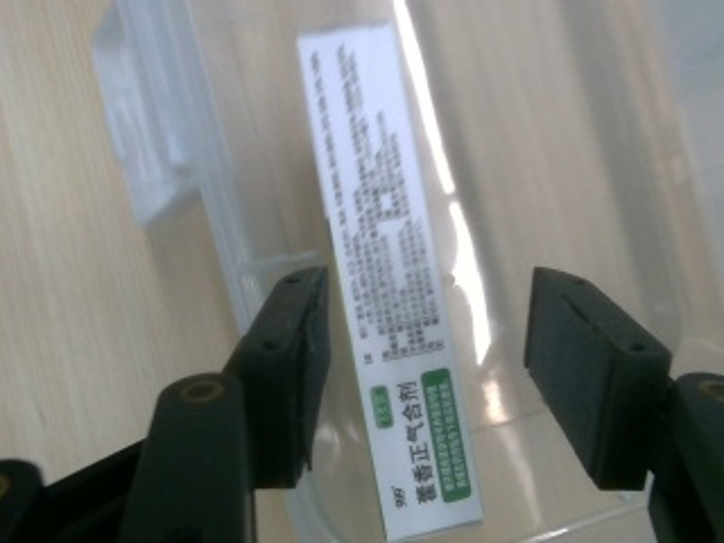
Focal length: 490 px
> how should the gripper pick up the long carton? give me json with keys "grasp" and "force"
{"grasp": "close the jaws across its narrow width, near the middle", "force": "gentle, so the cardboard doesn't get crushed"}
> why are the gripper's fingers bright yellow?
they aren't, they're black
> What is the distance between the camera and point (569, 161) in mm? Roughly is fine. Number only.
231
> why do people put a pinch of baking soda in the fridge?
it helps soak up bad smells.
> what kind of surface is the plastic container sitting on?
a light wood-grain surface
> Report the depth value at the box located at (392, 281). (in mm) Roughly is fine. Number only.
131
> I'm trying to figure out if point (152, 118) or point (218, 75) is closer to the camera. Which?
point (152, 118)
